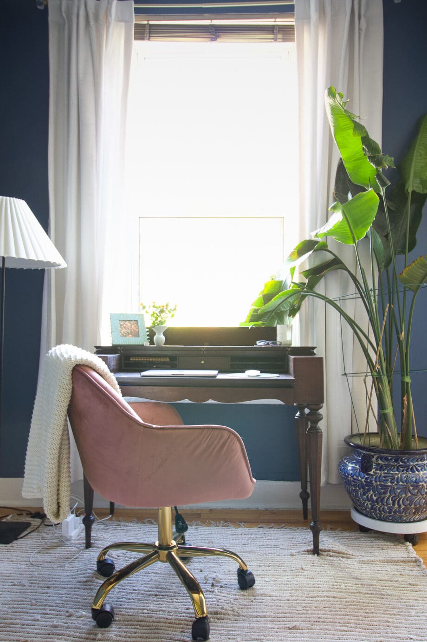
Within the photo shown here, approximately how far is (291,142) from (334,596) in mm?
2316

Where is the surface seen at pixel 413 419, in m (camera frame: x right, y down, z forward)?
(0.94, 0.46, 2.29)

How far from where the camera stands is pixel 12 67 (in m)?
2.79

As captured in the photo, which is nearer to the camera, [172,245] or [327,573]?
[327,573]

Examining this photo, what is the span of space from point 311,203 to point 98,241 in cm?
116

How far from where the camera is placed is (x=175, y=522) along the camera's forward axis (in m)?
2.11

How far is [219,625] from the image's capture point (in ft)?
5.13

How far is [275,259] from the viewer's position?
2.85 metres

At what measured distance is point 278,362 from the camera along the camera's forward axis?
2.29 m

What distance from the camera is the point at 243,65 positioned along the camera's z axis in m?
2.86

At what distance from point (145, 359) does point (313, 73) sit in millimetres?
1749

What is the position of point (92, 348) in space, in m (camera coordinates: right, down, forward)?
(-0.65, 0.15, 2.60)

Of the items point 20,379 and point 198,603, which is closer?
point 198,603

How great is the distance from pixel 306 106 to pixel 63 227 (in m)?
1.47

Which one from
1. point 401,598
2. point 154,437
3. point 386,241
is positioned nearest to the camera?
point 154,437

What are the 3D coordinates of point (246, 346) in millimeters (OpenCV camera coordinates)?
(172, 131, 2526)

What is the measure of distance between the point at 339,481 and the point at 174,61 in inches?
100

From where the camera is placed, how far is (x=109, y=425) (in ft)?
4.74

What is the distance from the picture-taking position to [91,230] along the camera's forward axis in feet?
8.64

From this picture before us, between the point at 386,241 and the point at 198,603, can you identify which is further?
the point at 386,241

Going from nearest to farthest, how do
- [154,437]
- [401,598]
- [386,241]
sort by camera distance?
[154,437] → [401,598] → [386,241]

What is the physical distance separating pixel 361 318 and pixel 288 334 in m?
0.40

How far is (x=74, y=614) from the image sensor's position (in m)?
1.62
